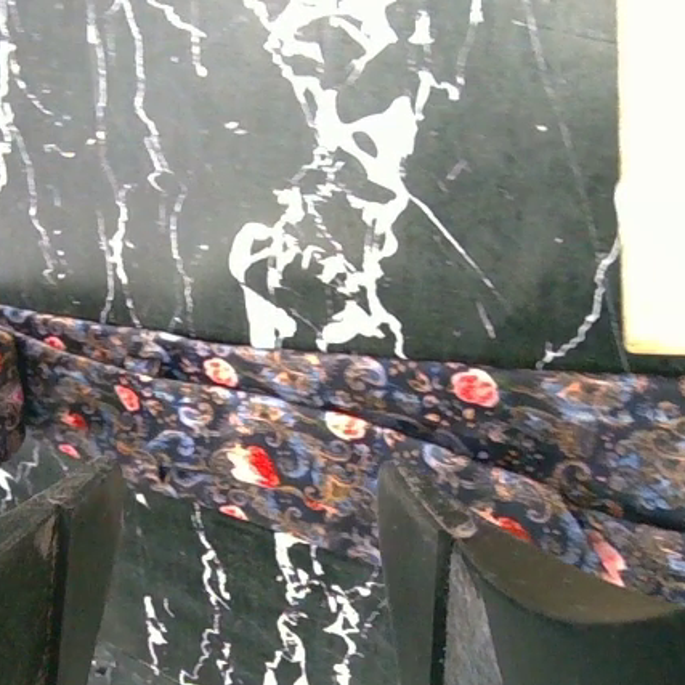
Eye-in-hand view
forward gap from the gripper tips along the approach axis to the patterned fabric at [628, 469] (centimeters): 1.1
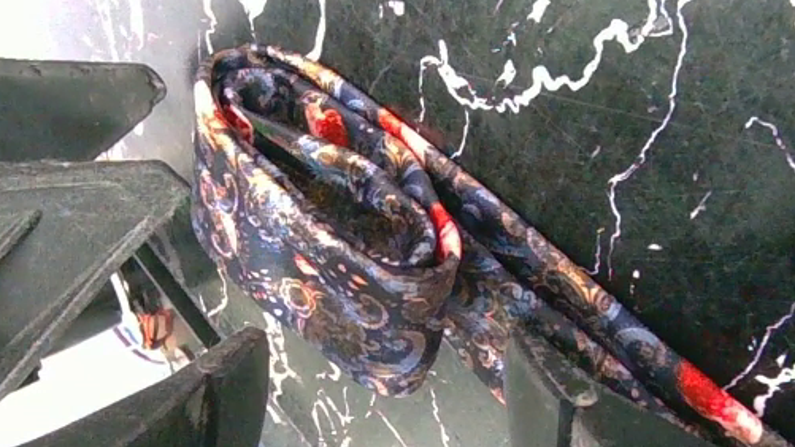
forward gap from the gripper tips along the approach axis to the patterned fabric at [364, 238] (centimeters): 1.5
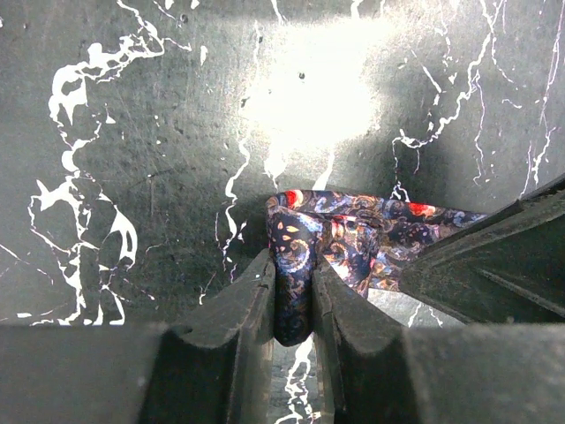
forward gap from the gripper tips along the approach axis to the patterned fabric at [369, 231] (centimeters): 3.2
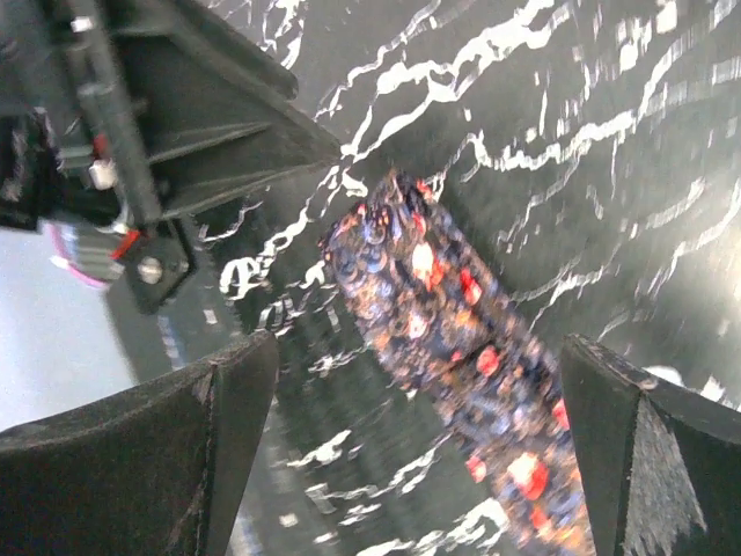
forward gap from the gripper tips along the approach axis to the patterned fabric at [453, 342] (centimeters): 4.3
